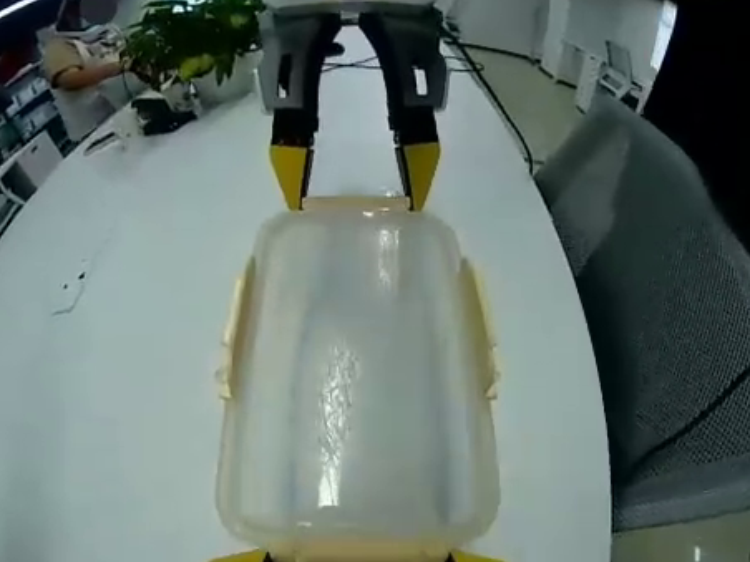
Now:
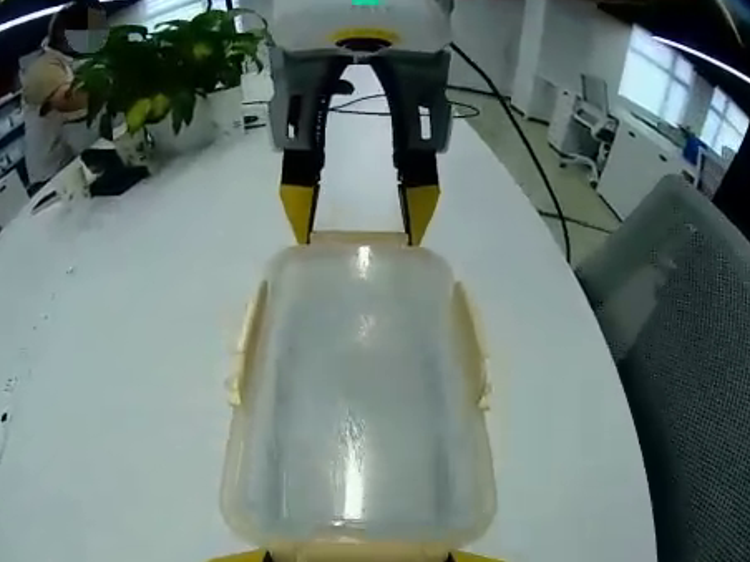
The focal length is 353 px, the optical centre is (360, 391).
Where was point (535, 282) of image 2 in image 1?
[492, 179]
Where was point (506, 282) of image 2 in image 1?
[468, 178]
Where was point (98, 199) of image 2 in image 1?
[151, 140]
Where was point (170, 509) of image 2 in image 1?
[214, 298]
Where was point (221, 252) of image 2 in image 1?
[260, 162]
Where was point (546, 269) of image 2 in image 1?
[506, 173]
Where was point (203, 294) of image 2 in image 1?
[247, 185]
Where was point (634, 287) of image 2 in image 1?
[577, 184]
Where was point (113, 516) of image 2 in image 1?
[170, 310]
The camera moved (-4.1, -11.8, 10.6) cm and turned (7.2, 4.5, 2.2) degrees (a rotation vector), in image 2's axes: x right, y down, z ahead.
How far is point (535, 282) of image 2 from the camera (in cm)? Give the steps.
In image 1: (492, 179)
Lens distortion: too large to triangulate
Estimated depth: about 29.6 cm
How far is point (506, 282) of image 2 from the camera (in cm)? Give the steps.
In image 1: (468, 178)
Lens distortion: too large to triangulate
Estimated depth: about 29.4 cm
